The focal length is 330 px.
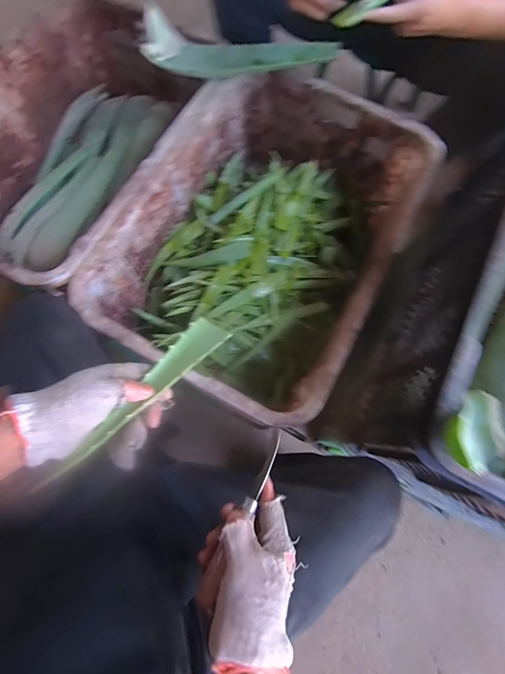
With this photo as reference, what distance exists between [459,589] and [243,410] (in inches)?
28.70

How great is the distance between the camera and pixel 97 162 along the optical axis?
87.6 cm

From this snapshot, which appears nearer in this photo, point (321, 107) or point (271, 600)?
point (271, 600)

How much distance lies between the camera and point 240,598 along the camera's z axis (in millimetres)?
253

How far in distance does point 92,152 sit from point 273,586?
3.402 feet

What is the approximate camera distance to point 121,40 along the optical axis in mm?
898

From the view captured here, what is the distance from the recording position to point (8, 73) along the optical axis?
0.741 m

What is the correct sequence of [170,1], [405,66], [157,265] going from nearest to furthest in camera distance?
[157,265]
[405,66]
[170,1]

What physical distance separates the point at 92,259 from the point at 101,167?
0.438 m

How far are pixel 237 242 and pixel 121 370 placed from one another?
1.386ft

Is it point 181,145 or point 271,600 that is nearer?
point 271,600

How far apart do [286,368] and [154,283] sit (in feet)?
1.203

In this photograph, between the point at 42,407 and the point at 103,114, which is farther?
the point at 103,114

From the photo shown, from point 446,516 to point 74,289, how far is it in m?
0.991

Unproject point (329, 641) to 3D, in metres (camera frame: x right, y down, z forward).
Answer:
(0.175, 0.689, 0.741)

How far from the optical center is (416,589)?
2.538ft

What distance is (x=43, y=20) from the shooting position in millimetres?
773

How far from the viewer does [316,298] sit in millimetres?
684

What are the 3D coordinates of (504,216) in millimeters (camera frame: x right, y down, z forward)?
(314, -151, 408)

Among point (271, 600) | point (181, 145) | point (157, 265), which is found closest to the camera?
point (271, 600)

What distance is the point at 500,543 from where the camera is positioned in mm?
811

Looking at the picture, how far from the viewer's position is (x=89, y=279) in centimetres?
58.3

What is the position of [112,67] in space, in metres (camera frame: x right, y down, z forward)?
(-0.400, -0.769, 0.935)
